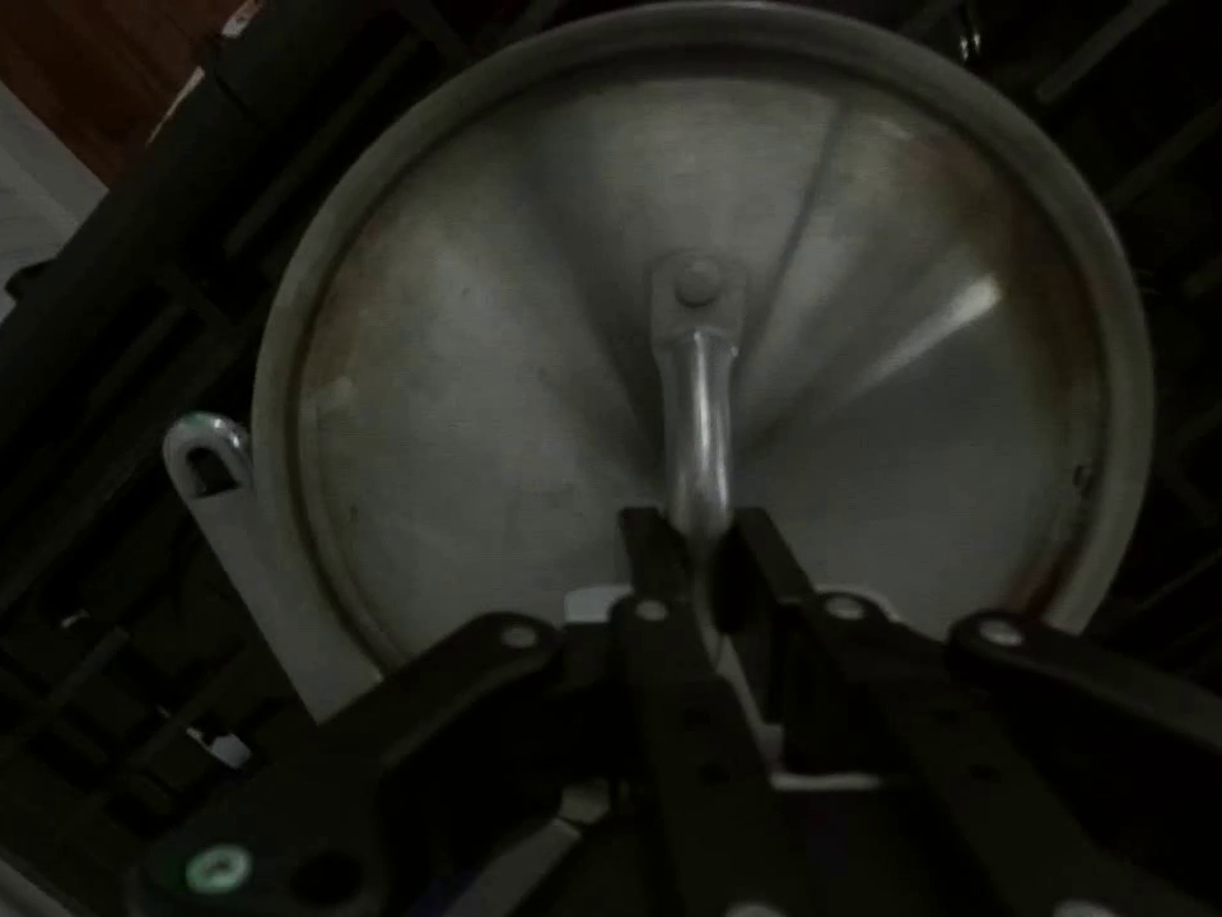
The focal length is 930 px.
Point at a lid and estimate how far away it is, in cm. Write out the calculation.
Pixel: (497, 383)
Endpoints: (254, 388), (1134, 286)
Span in pixels = √((1134 − 254)² + (388 − 286)²) = 886 px
Physical span ≈ 17.9 cm
Depth = focal length × physical span ÷ span in pixels = 930 × 17.9 ÷ 886 = 18.8 cm
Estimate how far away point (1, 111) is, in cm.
119.3
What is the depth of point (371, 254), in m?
0.195
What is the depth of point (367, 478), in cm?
19.9
